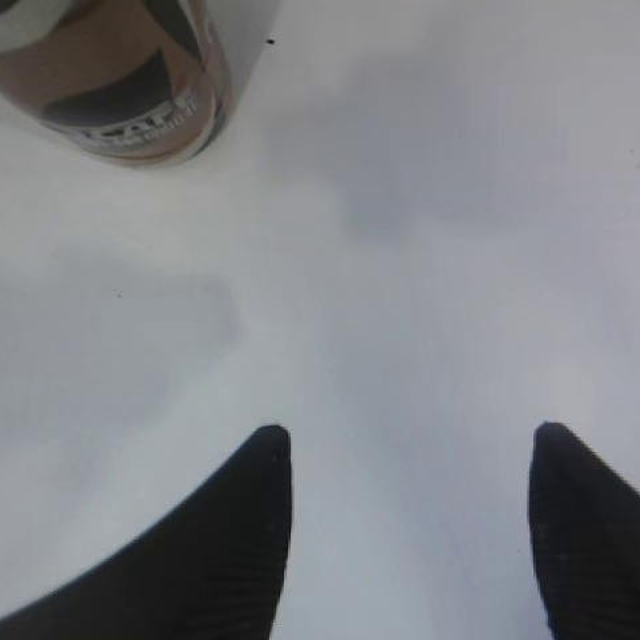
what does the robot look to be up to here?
It's probably approaching the can with an open gripper to pick it up.

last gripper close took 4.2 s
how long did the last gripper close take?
The last gripper close took 4.2 s.

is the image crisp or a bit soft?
a bit soft and blurry

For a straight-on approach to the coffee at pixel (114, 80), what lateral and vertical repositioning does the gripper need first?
Left by 6.6 cm, then up by 6.5 cm.

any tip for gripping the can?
grip its sides gently, keep upright

